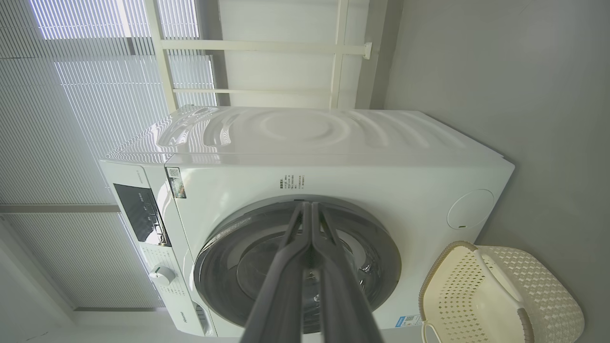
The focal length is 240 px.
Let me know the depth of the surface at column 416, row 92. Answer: Close to 89 centimetres.
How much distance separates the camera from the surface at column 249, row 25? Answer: It's about 115 centimetres away.
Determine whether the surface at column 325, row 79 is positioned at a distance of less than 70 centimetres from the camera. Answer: Nope.
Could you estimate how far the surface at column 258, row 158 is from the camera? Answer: About 46 centimetres.
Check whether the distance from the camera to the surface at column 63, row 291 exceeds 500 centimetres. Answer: Nope.
